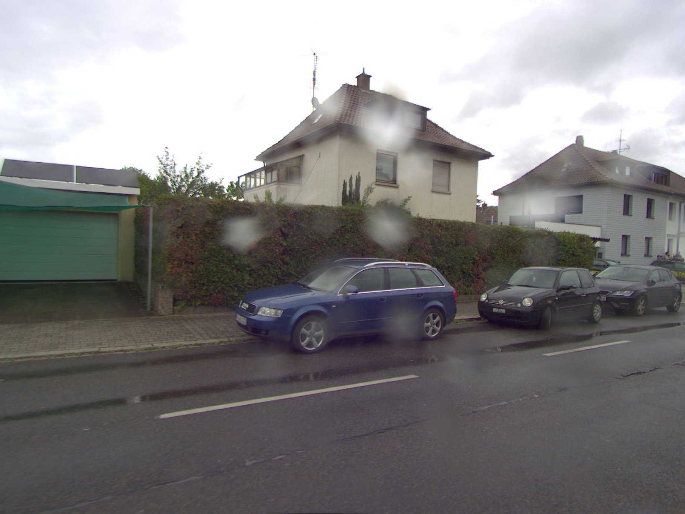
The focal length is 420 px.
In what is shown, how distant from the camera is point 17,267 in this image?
11.8 meters

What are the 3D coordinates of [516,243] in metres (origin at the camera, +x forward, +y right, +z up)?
(15.35, 6.21, 0.47)

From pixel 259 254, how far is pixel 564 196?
29.7 meters

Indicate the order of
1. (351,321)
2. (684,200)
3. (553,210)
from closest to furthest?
(351,321) → (553,210) → (684,200)

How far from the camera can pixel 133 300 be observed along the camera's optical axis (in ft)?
33.0

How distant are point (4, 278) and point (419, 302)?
11.7 metres

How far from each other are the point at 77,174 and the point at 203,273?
256 inches

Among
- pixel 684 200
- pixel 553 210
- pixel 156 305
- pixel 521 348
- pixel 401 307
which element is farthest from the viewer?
pixel 684 200

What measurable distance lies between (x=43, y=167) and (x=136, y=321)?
7.36m

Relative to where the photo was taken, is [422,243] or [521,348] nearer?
[521,348]

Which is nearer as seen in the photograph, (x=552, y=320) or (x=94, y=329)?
(x=94, y=329)

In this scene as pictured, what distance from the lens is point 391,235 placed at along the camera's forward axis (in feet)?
39.6

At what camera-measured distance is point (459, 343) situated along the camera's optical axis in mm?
7653

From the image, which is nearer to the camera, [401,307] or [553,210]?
[401,307]

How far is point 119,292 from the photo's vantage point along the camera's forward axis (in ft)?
36.0

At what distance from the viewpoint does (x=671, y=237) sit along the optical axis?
36.3 meters

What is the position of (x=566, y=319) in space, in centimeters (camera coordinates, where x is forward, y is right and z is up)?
(1096, 566, -153)

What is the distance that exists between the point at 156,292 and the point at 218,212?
210cm

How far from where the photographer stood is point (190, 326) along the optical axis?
8.24 m

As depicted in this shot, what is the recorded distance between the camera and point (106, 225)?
13.0 meters

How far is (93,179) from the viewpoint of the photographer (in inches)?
494

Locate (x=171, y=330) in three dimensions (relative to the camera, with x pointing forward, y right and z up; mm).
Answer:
(7748, -3198, -1315)

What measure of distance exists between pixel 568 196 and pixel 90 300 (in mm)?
32708
